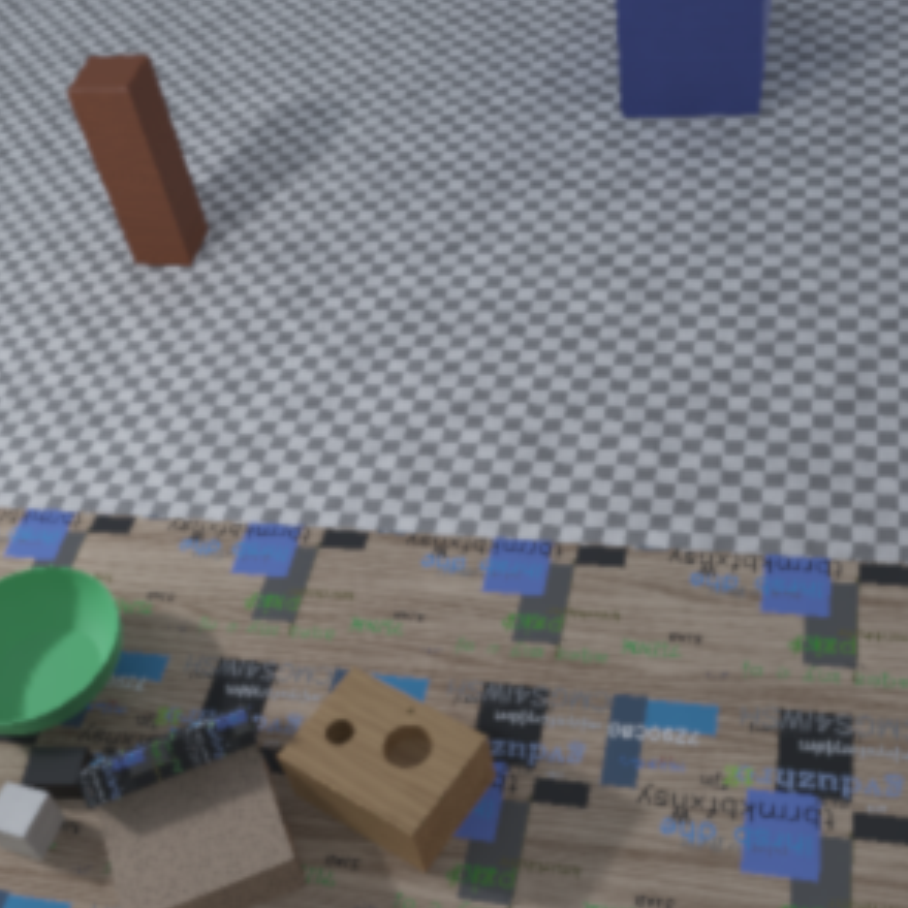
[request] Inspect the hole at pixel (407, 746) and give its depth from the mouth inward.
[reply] 0.7 in
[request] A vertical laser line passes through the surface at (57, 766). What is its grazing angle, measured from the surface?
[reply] 88 deg
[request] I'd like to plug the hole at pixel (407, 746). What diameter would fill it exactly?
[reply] 1.3 in
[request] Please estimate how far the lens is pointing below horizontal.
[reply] 45 deg
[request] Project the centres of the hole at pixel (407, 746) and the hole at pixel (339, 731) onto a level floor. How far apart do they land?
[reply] 1.8 in
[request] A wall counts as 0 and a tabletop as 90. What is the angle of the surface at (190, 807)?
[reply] 90 deg
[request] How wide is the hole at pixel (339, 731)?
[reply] 0.8 in
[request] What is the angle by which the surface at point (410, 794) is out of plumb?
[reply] 90 deg
